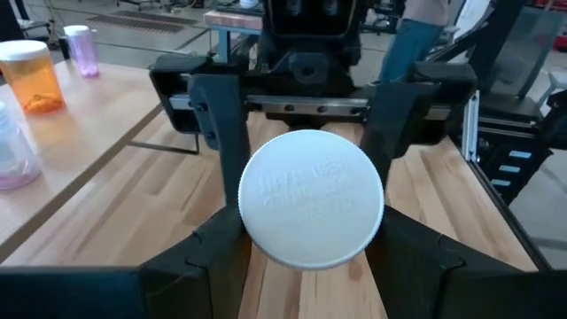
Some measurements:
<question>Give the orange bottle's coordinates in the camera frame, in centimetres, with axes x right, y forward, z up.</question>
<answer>(-25.5, 28.0, 9.5)</answer>
